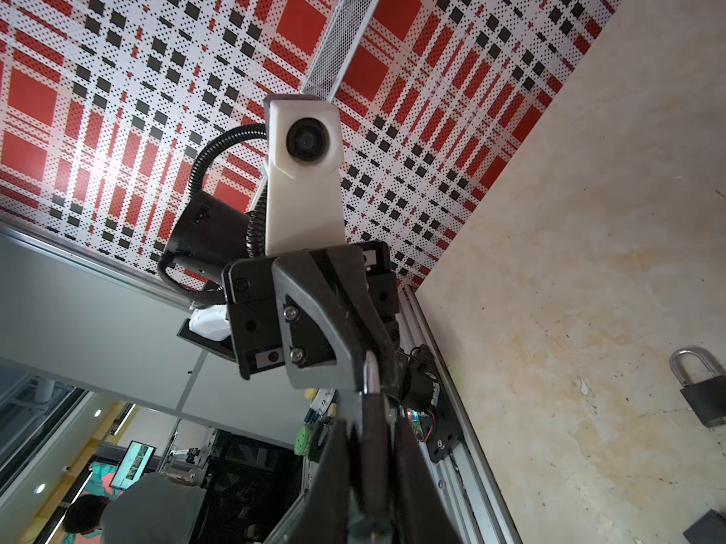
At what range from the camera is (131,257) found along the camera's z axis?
720 mm

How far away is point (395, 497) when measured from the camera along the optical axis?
0.222 ft

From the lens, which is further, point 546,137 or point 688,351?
point 546,137

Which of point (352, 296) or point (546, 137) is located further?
point (546, 137)

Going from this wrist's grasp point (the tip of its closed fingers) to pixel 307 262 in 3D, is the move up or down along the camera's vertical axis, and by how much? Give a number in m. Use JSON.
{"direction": "up", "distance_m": 0.053}

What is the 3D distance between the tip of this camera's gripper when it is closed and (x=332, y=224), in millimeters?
120

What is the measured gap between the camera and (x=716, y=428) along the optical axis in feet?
0.80

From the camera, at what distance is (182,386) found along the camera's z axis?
2.997 feet

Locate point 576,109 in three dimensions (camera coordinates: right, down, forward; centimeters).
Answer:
(37.4, -26.8, 52.6)

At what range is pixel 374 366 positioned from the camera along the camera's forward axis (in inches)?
4.04

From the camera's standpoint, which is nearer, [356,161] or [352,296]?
[352,296]

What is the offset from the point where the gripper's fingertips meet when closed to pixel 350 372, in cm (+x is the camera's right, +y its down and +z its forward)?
(-0.4, -1.6, 1.2)

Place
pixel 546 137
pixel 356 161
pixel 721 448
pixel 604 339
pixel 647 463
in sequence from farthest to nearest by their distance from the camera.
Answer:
pixel 356 161, pixel 546 137, pixel 604 339, pixel 647 463, pixel 721 448

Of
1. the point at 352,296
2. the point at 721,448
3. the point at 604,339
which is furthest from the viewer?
the point at 604,339

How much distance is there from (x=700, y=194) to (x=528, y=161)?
29.7 cm

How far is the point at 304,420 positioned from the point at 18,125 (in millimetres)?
930

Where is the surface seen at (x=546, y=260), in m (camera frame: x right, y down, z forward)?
(0.276, -0.017, 0.456)

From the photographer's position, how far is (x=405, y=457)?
76mm

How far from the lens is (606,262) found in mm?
375

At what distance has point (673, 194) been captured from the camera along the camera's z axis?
0.34 meters

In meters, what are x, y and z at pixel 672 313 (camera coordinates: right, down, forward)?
(0.305, 0.039, 0.299)

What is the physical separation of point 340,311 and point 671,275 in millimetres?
377

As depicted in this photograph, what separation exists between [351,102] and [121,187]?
1.703 ft

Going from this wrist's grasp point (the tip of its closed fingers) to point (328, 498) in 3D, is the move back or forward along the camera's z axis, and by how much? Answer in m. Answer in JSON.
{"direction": "back", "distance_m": 0.029}

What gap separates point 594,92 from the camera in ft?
1.65

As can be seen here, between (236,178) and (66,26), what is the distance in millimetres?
347

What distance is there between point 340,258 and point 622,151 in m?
0.47
